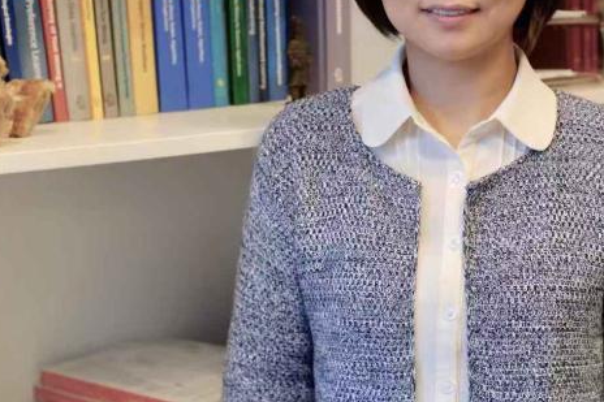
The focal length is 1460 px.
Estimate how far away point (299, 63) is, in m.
1.362
